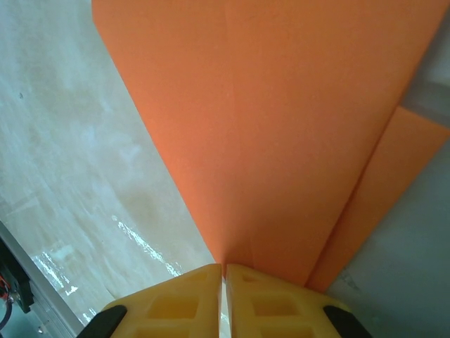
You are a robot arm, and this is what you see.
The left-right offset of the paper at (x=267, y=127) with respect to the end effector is 9 mm right.
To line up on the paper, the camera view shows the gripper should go up.
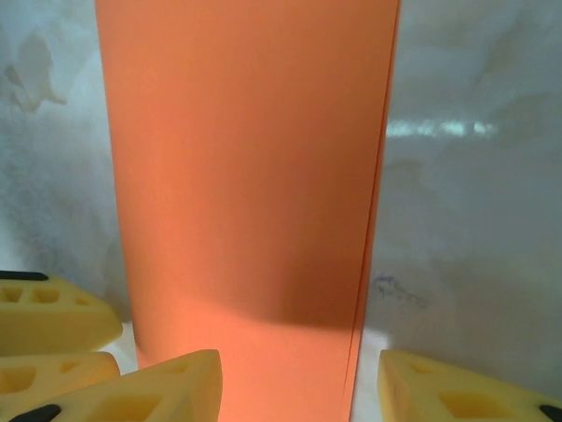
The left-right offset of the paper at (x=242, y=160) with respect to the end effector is 16 mm left.
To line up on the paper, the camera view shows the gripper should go up.
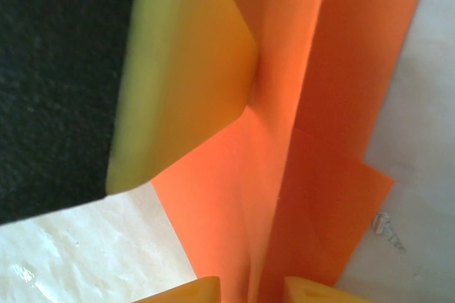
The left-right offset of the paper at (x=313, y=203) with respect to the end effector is 17 mm right.
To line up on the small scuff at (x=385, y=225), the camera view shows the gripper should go up.
